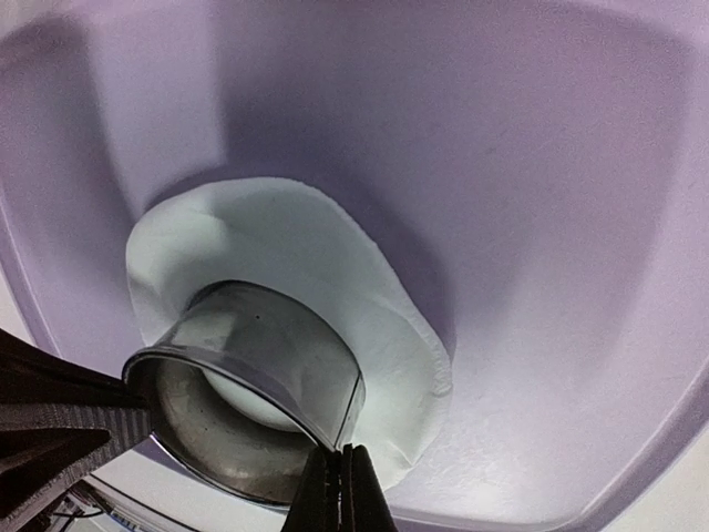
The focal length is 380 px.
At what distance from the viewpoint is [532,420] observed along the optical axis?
0.349 ft

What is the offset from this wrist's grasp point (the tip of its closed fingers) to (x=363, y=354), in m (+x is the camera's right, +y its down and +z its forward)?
(0.002, -0.028, 0.008)

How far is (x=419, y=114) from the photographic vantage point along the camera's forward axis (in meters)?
0.074

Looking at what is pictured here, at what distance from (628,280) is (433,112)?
0.063 m

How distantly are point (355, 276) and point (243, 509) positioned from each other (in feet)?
0.698

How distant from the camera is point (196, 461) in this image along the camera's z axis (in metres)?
0.111

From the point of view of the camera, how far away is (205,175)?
9.5 centimetres

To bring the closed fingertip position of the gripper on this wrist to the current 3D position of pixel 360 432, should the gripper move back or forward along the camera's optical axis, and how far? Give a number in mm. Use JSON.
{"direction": "forward", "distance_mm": 23}

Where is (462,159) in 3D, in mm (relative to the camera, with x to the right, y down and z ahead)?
(25, -23, 76)

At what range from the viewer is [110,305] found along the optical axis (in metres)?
0.138

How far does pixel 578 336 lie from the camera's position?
88mm

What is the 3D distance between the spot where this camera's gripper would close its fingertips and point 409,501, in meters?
0.081

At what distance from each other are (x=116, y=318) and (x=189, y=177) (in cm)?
8.4

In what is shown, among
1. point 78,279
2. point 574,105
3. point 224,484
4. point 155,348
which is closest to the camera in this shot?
point 574,105

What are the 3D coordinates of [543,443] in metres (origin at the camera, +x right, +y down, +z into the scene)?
(0.068, 0.061, 0.110)

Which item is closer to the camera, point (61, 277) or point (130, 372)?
point (130, 372)

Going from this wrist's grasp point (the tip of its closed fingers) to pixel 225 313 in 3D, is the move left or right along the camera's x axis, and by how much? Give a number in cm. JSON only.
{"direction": "left", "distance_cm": 3.4}

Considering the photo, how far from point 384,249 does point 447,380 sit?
42 millimetres

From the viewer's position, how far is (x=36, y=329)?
16.9cm

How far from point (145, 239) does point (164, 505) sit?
12.45 inches

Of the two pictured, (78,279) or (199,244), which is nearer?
(199,244)

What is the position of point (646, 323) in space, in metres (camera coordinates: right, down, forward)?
(0.080, 0.015, 0.080)

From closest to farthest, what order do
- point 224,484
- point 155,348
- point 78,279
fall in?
point 155,348 < point 224,484 < point 78,279

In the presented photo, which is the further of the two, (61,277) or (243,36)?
(61,277)

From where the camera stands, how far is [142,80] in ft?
0.284

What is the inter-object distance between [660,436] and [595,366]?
0.167 ft

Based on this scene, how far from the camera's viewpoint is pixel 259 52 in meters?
0.076
